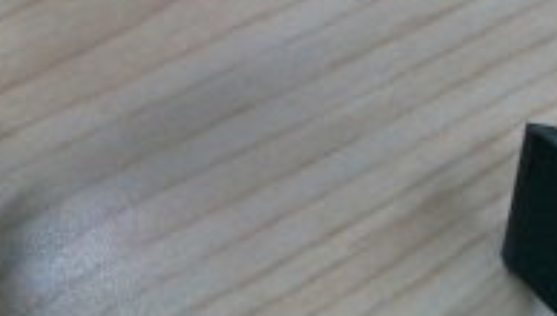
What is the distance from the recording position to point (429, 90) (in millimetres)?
107

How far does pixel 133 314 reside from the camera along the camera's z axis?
0.273 ft

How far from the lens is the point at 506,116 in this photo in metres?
0.107

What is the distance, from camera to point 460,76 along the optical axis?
0.109m

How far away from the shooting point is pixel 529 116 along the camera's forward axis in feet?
0.353

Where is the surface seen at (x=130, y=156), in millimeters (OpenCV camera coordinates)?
(-23, 0, 93)

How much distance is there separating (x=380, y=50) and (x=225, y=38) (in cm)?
2.6

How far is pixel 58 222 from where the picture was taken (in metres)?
0.087

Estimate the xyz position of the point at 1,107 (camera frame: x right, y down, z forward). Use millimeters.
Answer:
(-44, -8, 93)

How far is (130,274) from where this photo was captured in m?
0.086

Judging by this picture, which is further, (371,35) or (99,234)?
(371,35)

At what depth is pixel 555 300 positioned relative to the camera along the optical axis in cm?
8.1

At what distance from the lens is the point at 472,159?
0.336ft

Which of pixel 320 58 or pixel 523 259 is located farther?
pixel 320 58

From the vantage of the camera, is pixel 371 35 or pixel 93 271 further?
pixel 371 35

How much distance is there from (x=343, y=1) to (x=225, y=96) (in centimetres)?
2.9

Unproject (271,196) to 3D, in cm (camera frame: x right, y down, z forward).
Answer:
(-0.1, 0.6, 9.4)

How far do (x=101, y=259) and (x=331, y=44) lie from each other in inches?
2.06

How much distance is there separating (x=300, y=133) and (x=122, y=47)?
3.3cm

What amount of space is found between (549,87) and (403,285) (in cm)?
4.5

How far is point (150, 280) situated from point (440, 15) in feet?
0.224
